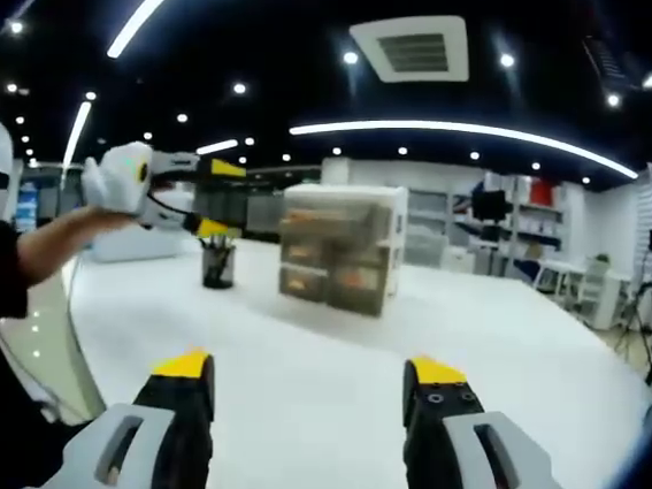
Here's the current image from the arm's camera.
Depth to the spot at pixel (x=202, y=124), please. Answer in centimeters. 407.6cm
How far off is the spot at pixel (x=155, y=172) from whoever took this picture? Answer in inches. 9.4in
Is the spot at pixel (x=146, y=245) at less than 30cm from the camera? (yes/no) no
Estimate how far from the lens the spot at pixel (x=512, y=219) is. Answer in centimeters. 387.2cm
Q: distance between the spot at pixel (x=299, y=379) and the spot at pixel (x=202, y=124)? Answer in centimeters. 523.5cm
